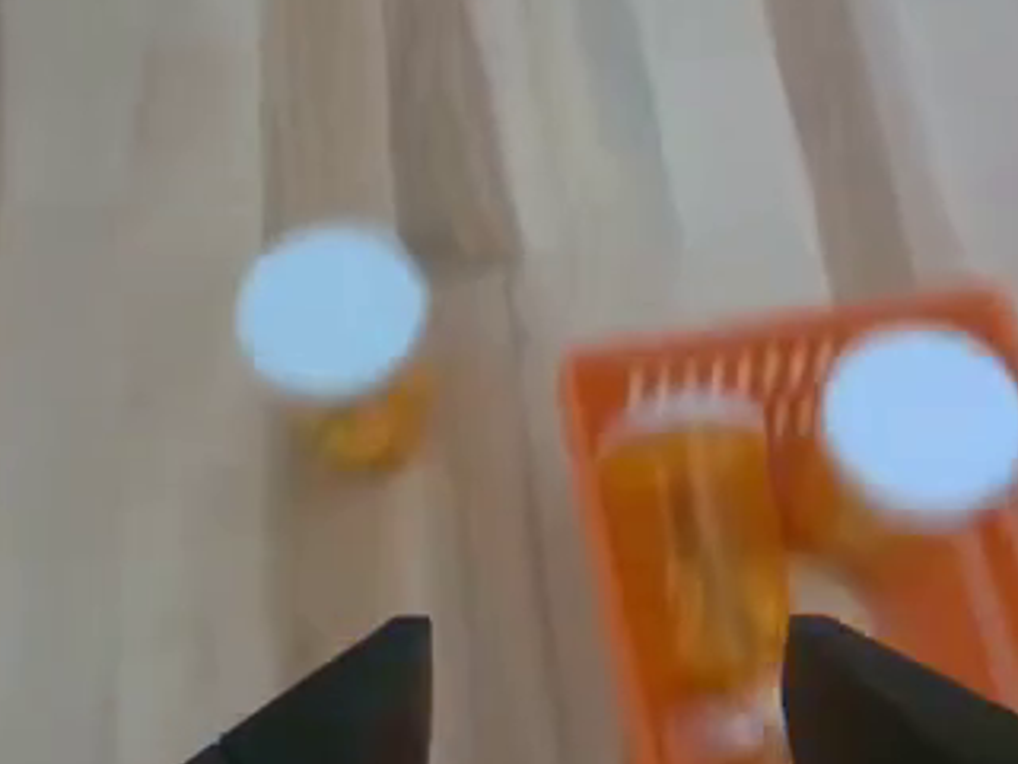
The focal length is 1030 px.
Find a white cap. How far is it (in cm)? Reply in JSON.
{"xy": [335, 297], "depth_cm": 24.6}
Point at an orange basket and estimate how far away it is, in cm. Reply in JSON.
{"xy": [1000, 609], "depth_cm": 25.8}
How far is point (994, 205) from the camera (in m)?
0.325
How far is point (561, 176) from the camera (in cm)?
33.3
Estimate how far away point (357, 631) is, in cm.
28.5
